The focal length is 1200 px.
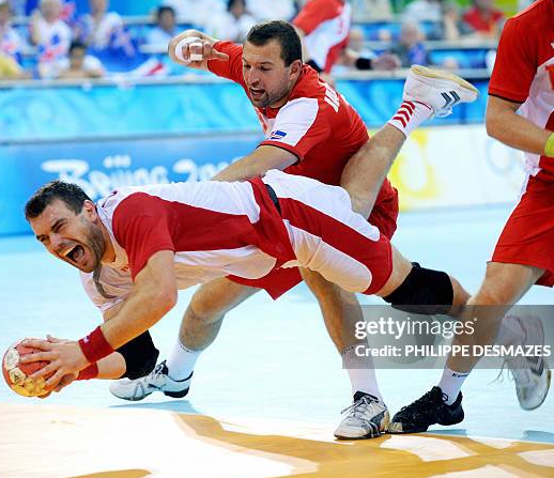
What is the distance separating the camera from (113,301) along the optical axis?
5.24 meters

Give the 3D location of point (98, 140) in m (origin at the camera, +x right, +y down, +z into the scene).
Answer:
(-1.98, -1.09, 13.38)

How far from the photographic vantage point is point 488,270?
5.20m

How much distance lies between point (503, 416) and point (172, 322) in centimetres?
325

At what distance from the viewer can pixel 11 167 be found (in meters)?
13.0

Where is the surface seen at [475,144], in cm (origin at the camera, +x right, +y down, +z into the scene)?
(253, -120, 1529)

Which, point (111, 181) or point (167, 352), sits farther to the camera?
point (111, 181)

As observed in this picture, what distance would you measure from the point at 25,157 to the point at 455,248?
4.80 metres

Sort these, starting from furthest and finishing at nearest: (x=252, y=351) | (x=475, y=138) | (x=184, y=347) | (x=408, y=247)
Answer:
1. (x=475, y=138)
2. (x=408, y=247)
3. (x=252, y=351)
4. (x=184, y=347)

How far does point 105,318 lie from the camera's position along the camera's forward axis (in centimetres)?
509

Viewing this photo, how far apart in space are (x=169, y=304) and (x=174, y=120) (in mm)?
9825

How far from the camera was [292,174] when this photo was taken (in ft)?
18.1

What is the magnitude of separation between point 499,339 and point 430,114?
4.31 feet

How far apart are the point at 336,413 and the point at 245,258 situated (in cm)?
105

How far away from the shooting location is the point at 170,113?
551 inches

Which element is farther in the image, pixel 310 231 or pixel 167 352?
pixel 167 352

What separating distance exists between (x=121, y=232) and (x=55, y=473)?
952 millimetres

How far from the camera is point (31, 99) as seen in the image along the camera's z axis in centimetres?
1324

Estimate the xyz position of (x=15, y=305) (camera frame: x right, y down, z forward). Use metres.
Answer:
(-1.94, 0.49, 8.91)

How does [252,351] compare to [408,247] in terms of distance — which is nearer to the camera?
[252,351]

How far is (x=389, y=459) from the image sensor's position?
473cm

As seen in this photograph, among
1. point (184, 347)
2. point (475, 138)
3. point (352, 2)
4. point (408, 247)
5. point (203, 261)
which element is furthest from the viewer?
point (352, 2)

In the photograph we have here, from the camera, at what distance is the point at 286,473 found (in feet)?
14.9
